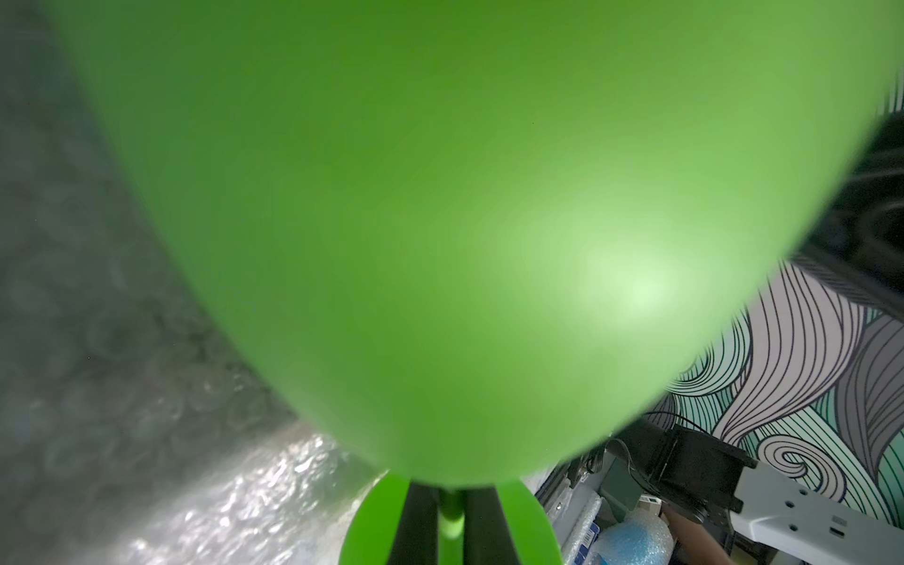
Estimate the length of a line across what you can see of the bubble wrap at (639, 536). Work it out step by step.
Actual size ~ 12.8 cm
Edges: (599, 536), (671, 536)
Size in pixels = 671 - 599 = 72 px
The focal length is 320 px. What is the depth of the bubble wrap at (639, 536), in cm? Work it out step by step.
Depth = focal length * actual size / size in pixels = 320 * 12.8 / 72 = 56.9 cm
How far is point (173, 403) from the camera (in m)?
0.07
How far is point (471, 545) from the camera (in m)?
0.06
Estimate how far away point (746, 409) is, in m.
0.56
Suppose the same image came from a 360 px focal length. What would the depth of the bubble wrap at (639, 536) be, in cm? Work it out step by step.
Depth = focal length * actual size / size in pixels = 360 * 12.8 / 72 = 64.0 cm
